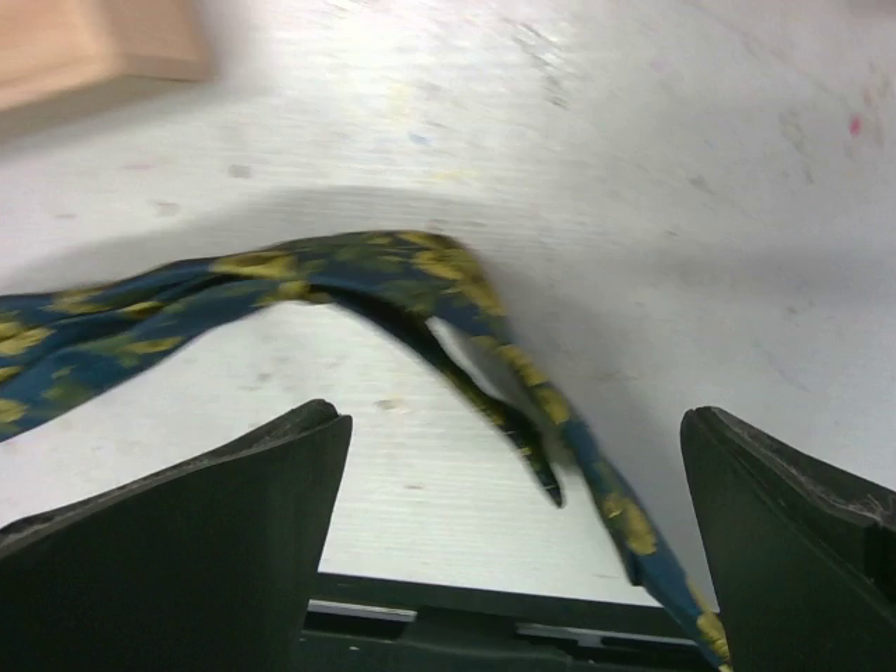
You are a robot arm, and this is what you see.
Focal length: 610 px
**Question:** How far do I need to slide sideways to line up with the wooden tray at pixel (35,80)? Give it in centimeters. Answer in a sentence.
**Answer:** The lateral offset of the wooden tray from the gripper fingertips is 14.1cm to the left.

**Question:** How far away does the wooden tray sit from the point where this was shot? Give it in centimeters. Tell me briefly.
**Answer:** The wooden tray lies at roughly 17.7cm from the camera.

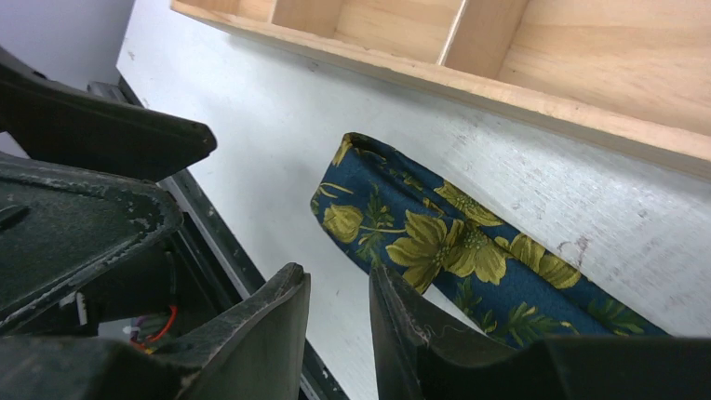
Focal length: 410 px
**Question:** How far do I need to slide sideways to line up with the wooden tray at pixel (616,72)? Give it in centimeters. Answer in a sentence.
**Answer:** The lateral offset of the wooden tray from the gripper fingertips is 10.7cm to the right.

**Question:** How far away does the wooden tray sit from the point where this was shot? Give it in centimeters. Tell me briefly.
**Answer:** The wooden tray lies at roughly 15.3cm from the camera.

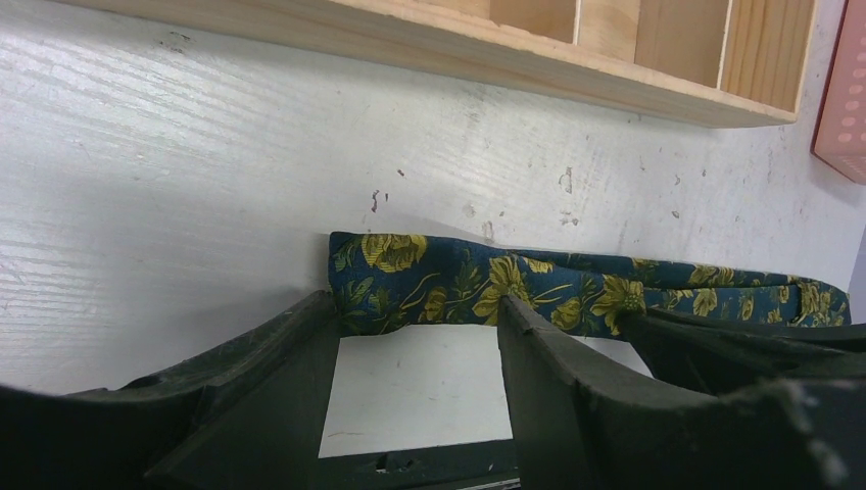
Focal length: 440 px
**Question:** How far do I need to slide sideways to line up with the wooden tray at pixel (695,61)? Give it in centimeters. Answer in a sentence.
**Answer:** The lateral offset of the wooden tray at pixel (695,61) from the gripper fingertips is 13.8cm to the right.

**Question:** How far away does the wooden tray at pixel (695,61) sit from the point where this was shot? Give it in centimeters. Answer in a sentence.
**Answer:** The wooden tray at pixel (695,61) lies at roughly 22.1cm from the camera.

